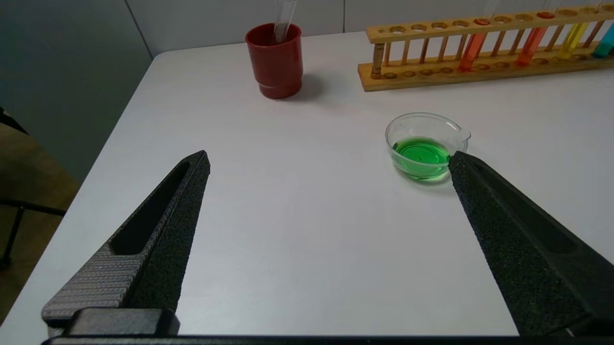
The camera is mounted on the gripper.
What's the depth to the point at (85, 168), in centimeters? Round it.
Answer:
About 94 centimeters
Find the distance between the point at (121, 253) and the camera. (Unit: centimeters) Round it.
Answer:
About 8 centimeters
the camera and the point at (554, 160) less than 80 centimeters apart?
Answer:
Yep
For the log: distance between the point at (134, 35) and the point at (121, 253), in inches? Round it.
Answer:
About 27 inches
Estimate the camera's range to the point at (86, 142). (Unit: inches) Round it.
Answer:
About 34 inches
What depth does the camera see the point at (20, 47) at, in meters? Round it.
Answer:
About 0.64 meters
